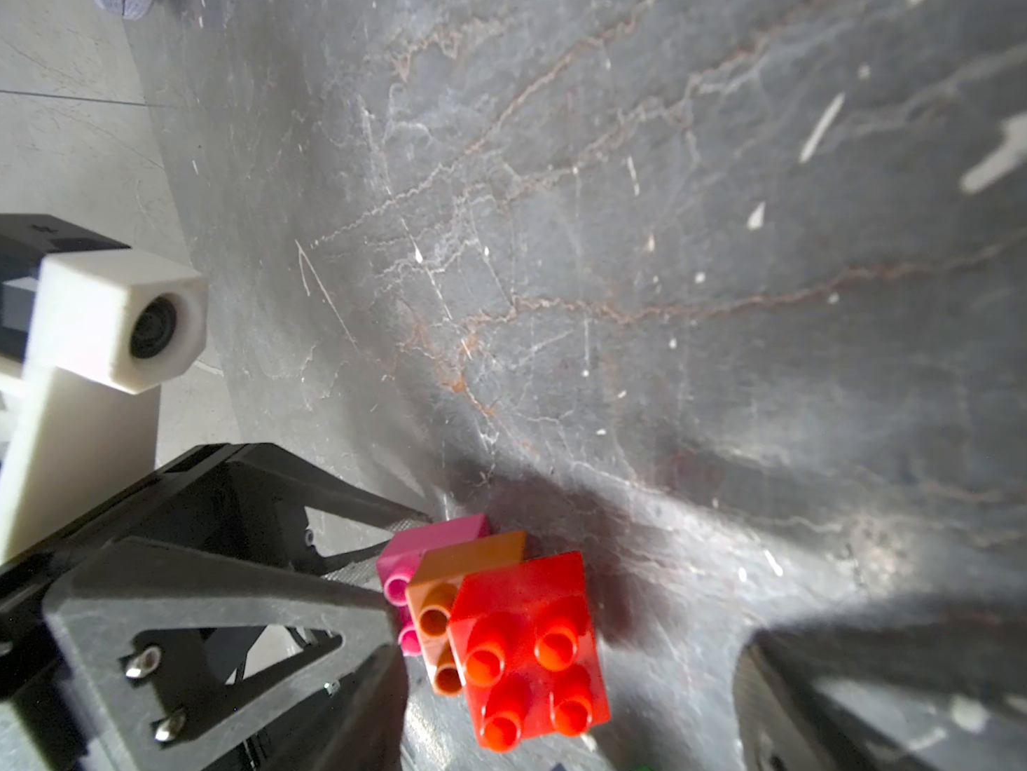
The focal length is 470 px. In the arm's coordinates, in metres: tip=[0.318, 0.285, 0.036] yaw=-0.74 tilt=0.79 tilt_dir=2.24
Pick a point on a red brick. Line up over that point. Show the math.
Red brick: at (527, 647)
Spot straight below the gripper: (655, 601)
Gap right in the image ≈ -0.017 m
Gap up in the image ≈ -0.008 m
Image right, in the arm's axes = (cos(yaw), sin(yaw)) = (cos(-0.74), sin(-0.74)) = (0.738, -0.674)
Image up, in the arm's axes = (-sin(yaw), cos(yaw)) = (0.674, 0.738)
Move = gap right × image right + gap up × image up = -0.017 × (0.738, -0.674) + (-0.008) × (0.674, 0.738) = (-0.018, 0.006) m
New position = tip + move = (0.318, 0.285) + (-0.018, 0.006) = (0.300, 0.291) m
Distance to move = √((-0.018)² + 0.006²) = 0.019 m
Lined up before moving (within 0.02 m)? 0.019 < 0.02, so yes
